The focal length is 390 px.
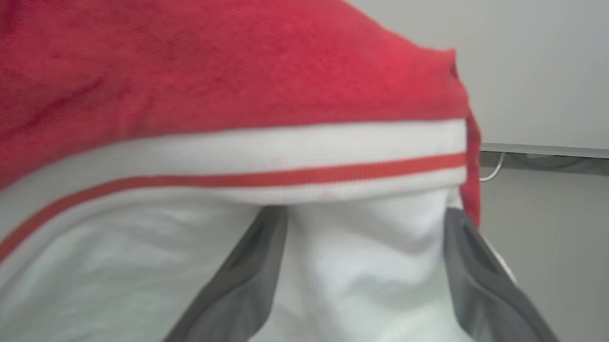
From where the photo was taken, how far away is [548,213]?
62.8cm

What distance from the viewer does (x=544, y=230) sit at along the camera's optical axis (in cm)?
60.7

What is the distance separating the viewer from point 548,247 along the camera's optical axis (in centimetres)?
58.2

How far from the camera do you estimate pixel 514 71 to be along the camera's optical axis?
0.587m

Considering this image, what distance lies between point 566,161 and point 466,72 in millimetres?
292

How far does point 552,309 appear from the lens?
50.7 cm

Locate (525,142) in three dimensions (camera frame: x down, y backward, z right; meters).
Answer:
(-0.054, -0.660, 0.400)

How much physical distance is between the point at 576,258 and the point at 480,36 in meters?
0.386

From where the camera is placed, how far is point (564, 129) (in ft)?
1.984

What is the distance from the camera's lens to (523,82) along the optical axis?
0.591 metres

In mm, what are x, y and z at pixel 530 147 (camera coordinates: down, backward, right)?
(-45, -659, 410)

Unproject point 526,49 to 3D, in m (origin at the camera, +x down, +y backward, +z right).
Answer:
(-0.187, -0.557, 0.336)

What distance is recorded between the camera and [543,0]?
504 millimetres

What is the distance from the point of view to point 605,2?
466 millimetres
